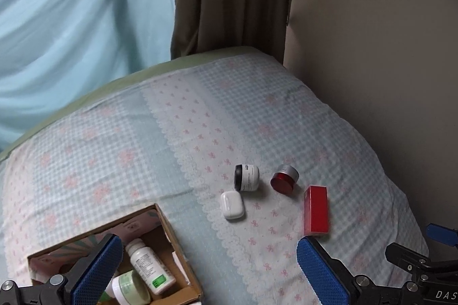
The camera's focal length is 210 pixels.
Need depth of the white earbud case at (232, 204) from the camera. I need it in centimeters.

Roughly 40.7 centimeters.

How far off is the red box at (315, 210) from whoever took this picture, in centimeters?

The depth is 37.7 centimeters.

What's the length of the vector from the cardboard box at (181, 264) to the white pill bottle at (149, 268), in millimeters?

The distance is about 72 millimeters.

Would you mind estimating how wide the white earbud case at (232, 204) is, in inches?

It measures about 1.8 inches.

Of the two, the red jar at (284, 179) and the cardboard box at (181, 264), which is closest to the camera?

That would be the cardboard box.

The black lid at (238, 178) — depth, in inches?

16.0 inches.

